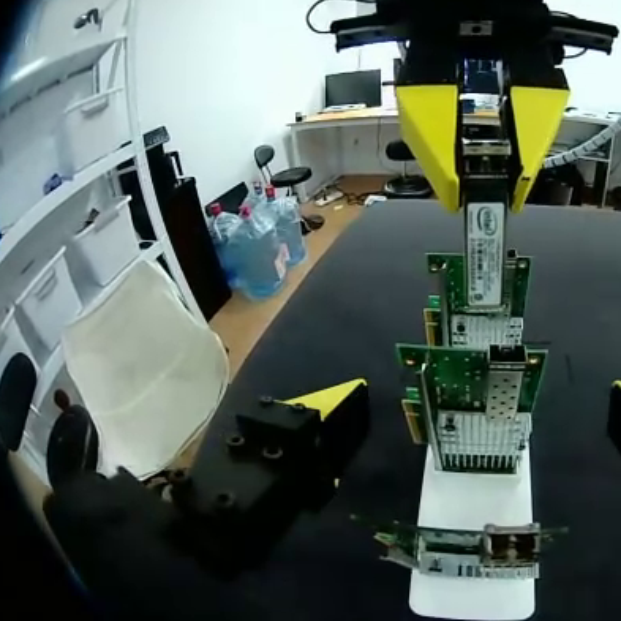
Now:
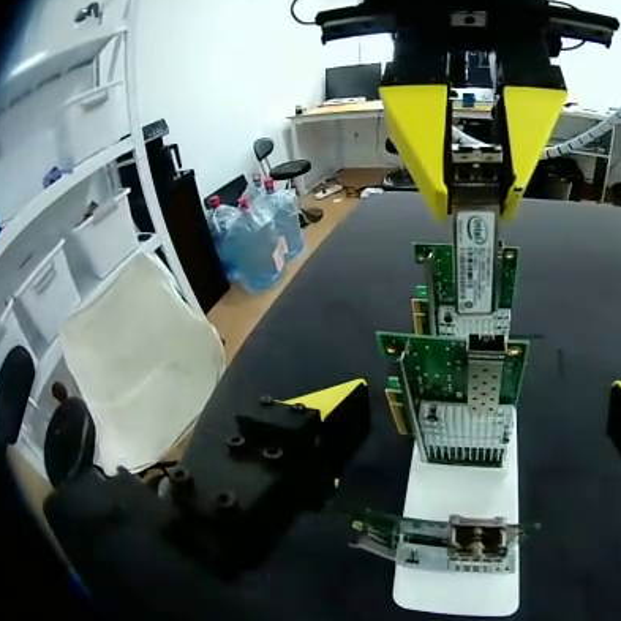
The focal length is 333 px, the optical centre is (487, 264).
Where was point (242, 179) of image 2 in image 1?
[243, 186]
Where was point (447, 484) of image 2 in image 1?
[462, 491]
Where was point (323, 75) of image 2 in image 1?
[322, 81]
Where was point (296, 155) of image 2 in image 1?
[296, 162]
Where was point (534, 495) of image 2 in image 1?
[544, 499]
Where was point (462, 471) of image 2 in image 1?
[477, 479]
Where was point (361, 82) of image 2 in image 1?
[360, 89]
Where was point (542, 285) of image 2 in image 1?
[548, 290]
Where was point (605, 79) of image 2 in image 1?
[607, 86]
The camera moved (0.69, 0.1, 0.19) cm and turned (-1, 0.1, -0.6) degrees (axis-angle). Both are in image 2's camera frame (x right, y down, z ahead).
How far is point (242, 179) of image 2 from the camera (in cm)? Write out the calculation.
Same point in image 1: (243, 186)
Lens distortion: too large to triangulate
Depth ≈ 181.4 cm
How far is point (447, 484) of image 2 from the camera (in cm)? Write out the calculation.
Same point in image 1: (462, 491)
Lens distortion: too large to triangulate
Depth ≈ 19.8 cm
